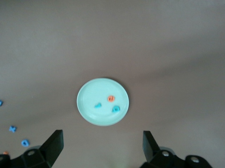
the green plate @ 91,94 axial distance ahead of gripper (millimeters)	360
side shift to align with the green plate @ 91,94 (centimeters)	left: 7
